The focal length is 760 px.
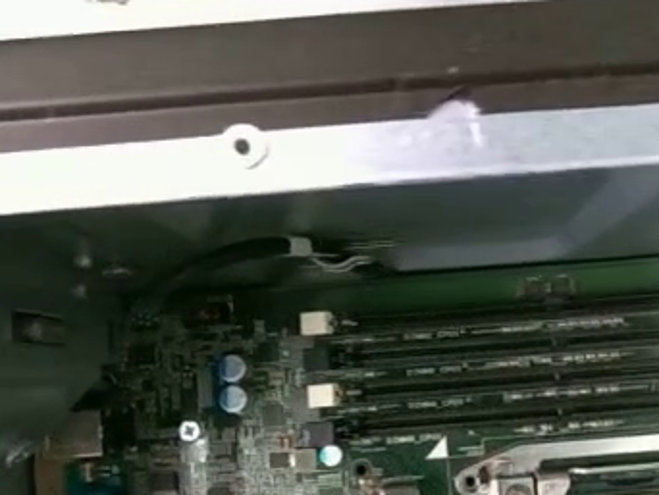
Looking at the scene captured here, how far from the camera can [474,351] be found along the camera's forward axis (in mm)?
222

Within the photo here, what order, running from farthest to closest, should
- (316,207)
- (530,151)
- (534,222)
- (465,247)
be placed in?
(465,247)
(534,222)
(316,207)
(530,151)

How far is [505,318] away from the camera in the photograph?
223 millimetres

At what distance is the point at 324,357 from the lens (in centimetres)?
20.9

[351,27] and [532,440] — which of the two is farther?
[532,440]

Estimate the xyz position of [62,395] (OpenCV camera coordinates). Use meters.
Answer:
(-0.059, 0.033, 0.172)

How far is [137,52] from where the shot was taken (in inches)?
3.38

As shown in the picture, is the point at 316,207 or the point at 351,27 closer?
the point at 351,27

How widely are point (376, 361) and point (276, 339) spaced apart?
0.102 feet

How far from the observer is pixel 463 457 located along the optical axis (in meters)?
0.219

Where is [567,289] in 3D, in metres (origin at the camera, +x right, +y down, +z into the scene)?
(0.071, 0.013, 0.223)

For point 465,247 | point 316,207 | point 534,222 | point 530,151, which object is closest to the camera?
point 530,151

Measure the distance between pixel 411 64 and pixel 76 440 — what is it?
0.528 feet

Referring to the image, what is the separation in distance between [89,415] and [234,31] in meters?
0.149

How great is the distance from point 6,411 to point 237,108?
97mm

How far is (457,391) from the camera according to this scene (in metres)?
0.221

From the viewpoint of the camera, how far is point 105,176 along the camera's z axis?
0.086 metres

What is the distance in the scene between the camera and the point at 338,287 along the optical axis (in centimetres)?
23.0

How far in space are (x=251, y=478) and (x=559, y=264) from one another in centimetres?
11.1

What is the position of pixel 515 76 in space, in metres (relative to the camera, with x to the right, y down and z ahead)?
(0.020, -0.018, 0.082)

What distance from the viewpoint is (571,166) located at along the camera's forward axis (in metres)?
0.081

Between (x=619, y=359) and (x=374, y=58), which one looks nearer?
(x=374, y=58)

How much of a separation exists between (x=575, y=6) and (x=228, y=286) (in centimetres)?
16.5
